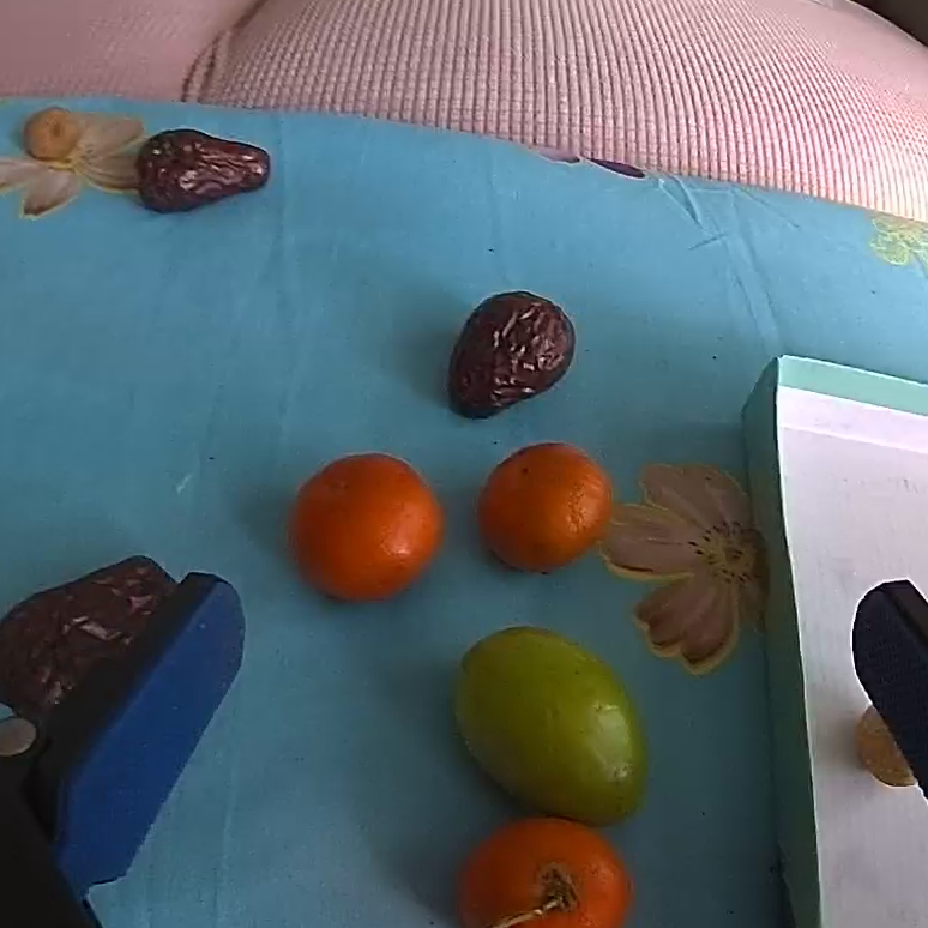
**For a time-of-flight sensor at the lens, would the large wrinkled dark-brown fruit seen at <513, 349> or the green mango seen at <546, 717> return its echo later? Pick the large wrinkled dark-brown fruit seen at <513, 349> or the green mango.
[A] the green mango
[B] the large wrinkled dark-brown fruit**
B

**If something is placed just right of the large wrinkled dark-brown fruit seen at <513, 349> in the picture, is it on the side of the large wrinkled dark-brown fruit seen at <513, 349> that faces the orange seen at <366, 523>?
[A] no
[B] yes**
A

**If the gripper drifted off the orange seen at <366, 523> and ended up over the green mango, which way did it drift, left or right?
[A] left
[B] right**
B

**In a depth map where nearer surfaces are rendered brighter, which of the large wrinkled dark-brown fruit seen at <513, 349> or the green mango would appear darker?
[A] the large wrinkled dark-brown fruit
[B] the green mango**
A

**To crop the green mango out of the photo while keeping the large wrinkled dark-brown fruit seen at <513, 349>, which edge should you trim from: top or bottom?
[A] top
[B] bottom**
B

